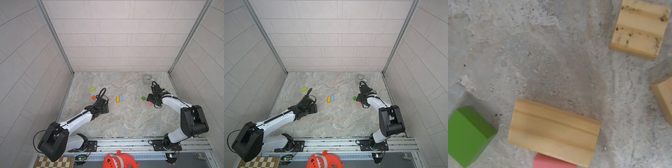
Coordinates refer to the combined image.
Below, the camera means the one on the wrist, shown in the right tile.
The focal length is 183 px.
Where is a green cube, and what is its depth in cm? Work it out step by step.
Pixel: (465, 136)
Opposite edges: (448, 119), (482, 151)
Span in pixels = √((482 - 448)² + (151 - 119)²) = 47 px
Real span ≈ 3.3 cm
Depth = focal length · real span / span in pixels = 183 · 3.3 / 47 = 12.8 cm
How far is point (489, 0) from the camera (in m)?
0.139
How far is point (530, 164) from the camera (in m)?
0.144
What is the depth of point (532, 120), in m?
0.126
